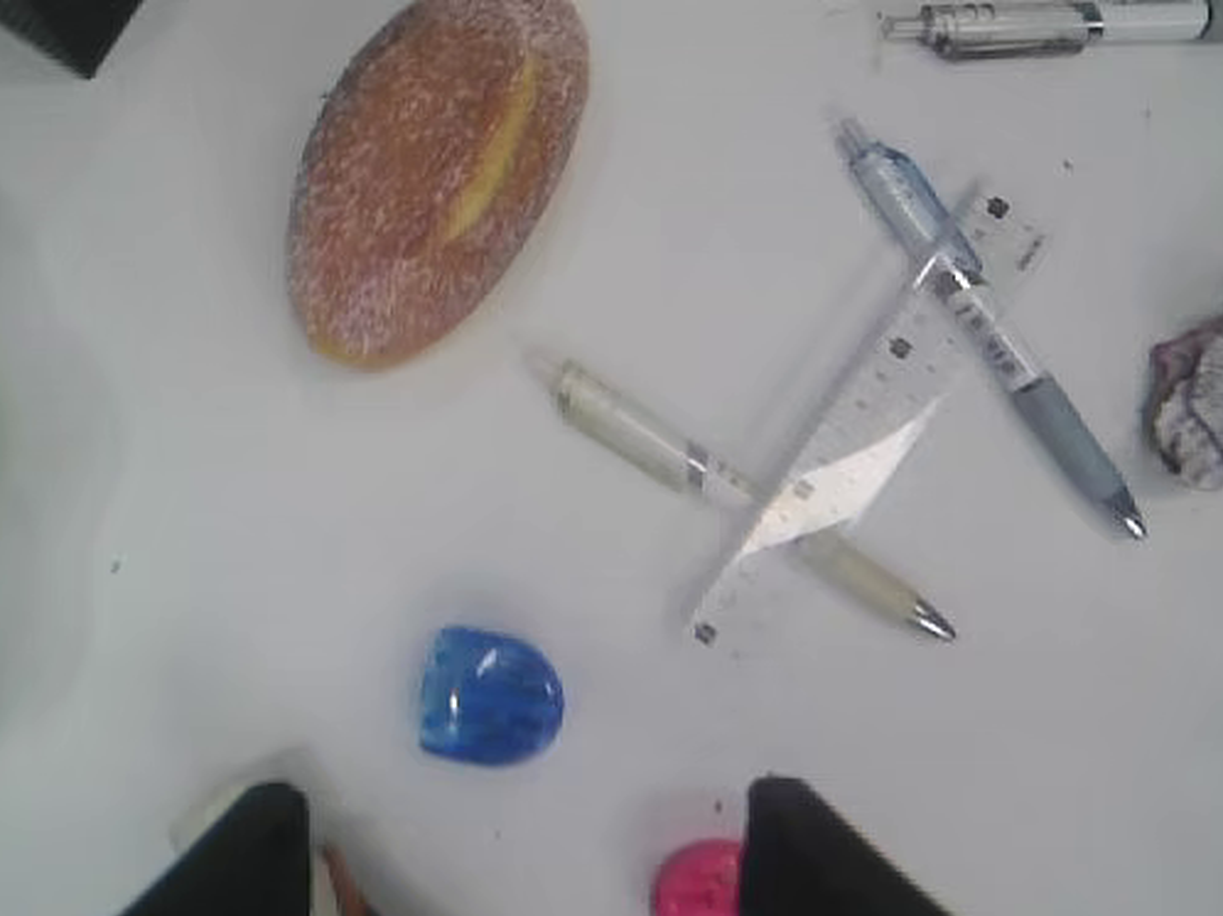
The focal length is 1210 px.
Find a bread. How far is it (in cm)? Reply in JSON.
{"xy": [440, 141], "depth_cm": 30.1}
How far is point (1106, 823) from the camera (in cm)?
35.6
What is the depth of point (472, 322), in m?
0.360
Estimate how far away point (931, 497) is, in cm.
35.8
